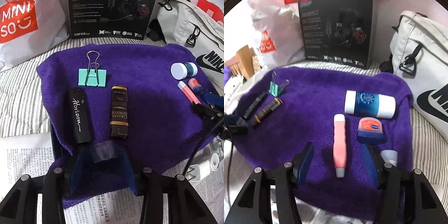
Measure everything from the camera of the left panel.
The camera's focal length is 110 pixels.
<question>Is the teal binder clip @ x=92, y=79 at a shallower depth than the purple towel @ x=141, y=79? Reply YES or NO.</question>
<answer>YES</answer>
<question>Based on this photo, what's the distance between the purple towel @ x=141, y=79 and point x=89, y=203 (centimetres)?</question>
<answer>About 20.4 cm, straight-line.</answer>
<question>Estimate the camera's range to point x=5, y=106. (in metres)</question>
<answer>Estimated at 0.143 m.</answer>
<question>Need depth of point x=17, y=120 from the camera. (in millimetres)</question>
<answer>Roughly 136 mm from the viewpoint.</answer>
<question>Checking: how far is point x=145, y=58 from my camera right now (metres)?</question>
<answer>0.215 m.</answer>
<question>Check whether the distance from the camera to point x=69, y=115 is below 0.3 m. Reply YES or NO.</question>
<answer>YES</answer>
